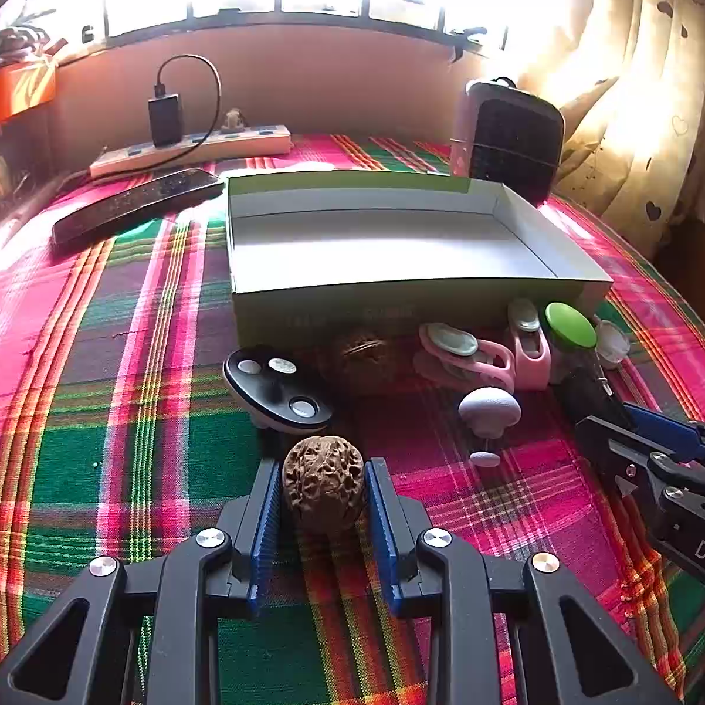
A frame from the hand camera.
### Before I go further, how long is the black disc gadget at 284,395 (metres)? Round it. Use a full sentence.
The span of the black disc gadget at 284,395 along its longest direction is 0.04 m.

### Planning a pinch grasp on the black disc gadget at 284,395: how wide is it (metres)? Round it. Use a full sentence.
For the black disc gadget at 284,395, the width is 0.03 m.

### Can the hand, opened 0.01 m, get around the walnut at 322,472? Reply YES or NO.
NO

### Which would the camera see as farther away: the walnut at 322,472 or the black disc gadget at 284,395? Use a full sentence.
In this photo, of the walnut at 322,472 and the black disc gadget at 284,395, the more distant one is the black disc gadget.

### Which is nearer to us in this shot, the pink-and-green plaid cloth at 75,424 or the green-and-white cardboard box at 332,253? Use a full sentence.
Comparing how far the pink-and-green plaid cloth at 75,424 and the green-and-white cardboard box at 332,253 are from the camera, the nearer is the pink-and-green plaid cloth.

